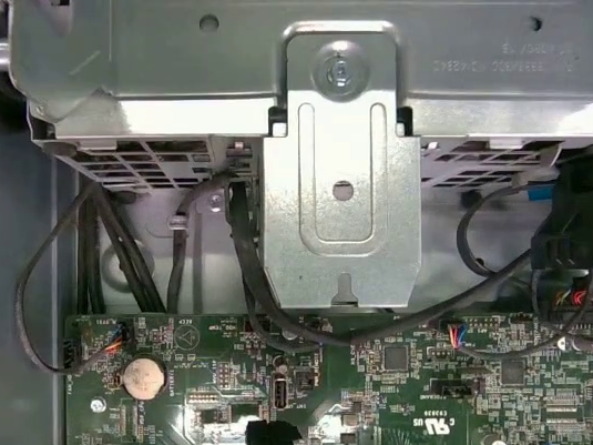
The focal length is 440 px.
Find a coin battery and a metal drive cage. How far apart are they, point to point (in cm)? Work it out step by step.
Coin battery: pixel (142, 378), depth ≈ 20.9 cm
Metal drive cage: pixel (338, 167), depth ≈ 13.4 cm
Gap across the image ≈ 11.3 cm
Depth gap = 20.9 - 13.4 = 7.5 cm
Distance = sqrt(gap across the image^2 + depth gap^2) = sqrt(11.3^2 + 7.5^2) = 13.6 cm
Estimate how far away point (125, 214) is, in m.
0.232
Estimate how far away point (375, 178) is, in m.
0.134
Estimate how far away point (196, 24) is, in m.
0.131
